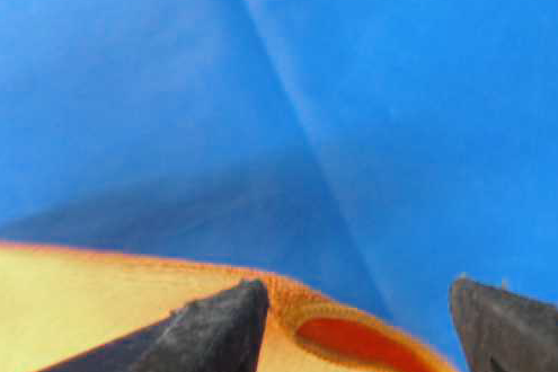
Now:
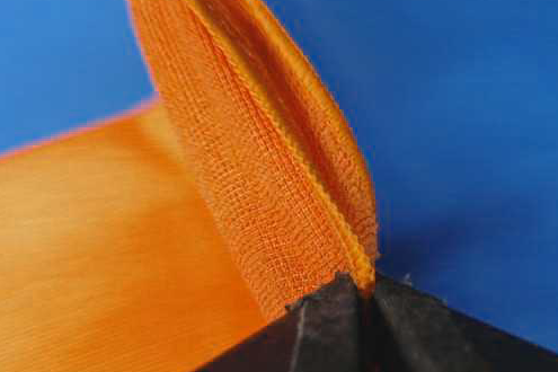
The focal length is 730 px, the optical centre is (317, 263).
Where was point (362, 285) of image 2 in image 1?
on the gripper
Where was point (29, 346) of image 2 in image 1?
out of view
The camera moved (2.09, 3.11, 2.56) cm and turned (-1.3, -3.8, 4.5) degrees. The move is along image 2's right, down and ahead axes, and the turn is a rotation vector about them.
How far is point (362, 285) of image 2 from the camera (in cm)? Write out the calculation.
Match in image 1: it moves with the camera, so can't triangulate
Depth by eye ~ 13.8 cm
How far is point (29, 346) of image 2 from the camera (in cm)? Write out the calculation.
Match in image 1: out of view, so can't triangulate
Depth by eye ~ 23.6 cm
